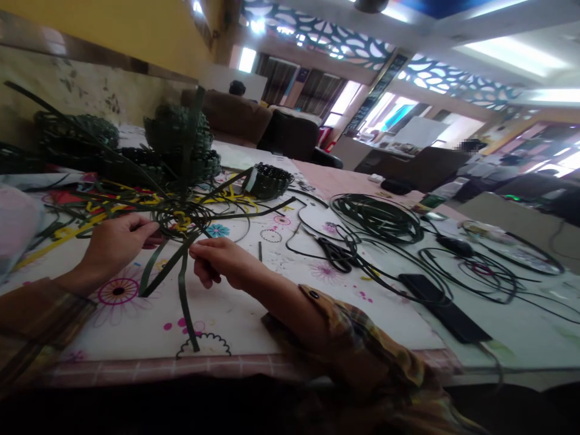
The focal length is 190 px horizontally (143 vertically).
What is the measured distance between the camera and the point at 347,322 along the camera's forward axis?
0.245 meters

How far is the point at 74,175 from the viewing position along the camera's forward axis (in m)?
0.327

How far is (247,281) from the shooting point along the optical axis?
227 millimetres

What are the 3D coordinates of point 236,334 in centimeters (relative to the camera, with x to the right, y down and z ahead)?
(-7.4, 21.5, 24.4)

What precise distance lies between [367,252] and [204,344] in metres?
0.479

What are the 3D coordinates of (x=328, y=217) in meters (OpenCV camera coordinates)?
(0.117, -0.001, 0.682)

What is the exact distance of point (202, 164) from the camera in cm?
51.0

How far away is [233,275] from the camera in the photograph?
225 mm

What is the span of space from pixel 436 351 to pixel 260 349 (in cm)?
31.3

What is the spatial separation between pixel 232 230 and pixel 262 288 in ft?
0.777

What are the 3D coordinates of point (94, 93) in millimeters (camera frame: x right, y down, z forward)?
(-721, -625, 548)

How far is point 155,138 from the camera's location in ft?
1.344

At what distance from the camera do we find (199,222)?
29.5 centimetres

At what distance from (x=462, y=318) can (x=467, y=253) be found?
1.387 feet

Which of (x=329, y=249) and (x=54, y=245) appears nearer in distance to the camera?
(x=54, y=245)

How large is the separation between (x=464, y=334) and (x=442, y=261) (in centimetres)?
31.2

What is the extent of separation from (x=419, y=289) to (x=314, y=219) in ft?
1.032

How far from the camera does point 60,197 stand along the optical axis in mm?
295

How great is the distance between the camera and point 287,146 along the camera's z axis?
5.532 ft
